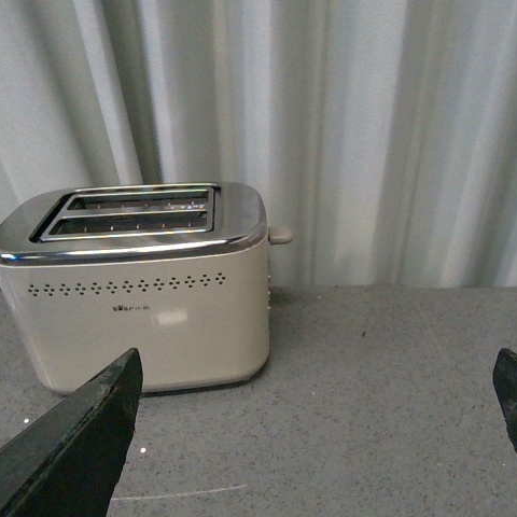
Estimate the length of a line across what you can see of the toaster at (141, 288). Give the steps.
Actual span ≈ 23.3 cm
Edges: (3, 294), (268, 283)
Span in the image = √((268 − 3)² + (294 − 283)²) = 265 px
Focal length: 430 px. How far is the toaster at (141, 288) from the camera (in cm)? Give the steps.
Distance = focal length × actual span / span in the image = 430 × 23.3 / 265 = 37.8 cm
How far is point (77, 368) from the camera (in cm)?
41.5
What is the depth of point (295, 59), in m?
0.50
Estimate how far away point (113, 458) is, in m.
0.09
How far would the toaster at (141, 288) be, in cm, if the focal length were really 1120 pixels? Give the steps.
Distance = focal length × actual span / span in the image = 1120 × 23.3 / 265 = 98.5 cm
